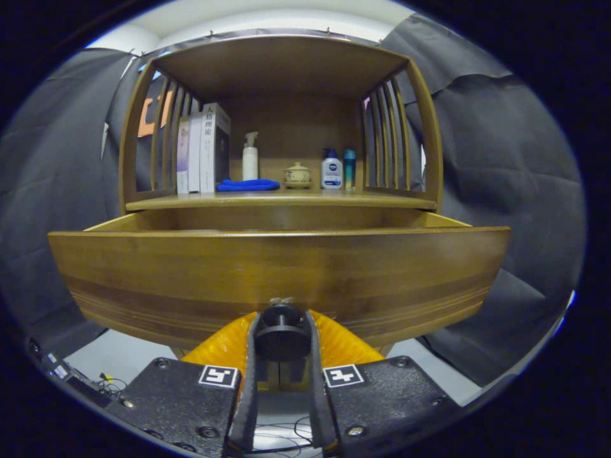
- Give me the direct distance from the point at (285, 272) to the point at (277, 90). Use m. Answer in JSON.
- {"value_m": 0.629}
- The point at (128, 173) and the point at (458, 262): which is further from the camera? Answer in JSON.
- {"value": "point at (128, 173)"}
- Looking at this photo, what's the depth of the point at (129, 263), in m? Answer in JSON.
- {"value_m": 0.112}
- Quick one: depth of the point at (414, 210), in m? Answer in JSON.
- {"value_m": 0.322}
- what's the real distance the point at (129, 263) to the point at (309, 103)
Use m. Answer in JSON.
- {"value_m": 0.672}
